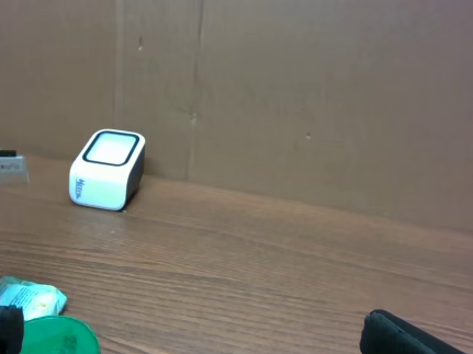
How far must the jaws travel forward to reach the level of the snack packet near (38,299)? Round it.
18 cm
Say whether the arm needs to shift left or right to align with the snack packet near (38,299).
left
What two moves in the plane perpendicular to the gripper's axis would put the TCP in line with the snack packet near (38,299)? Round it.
14 cm to the left and 15 cm down
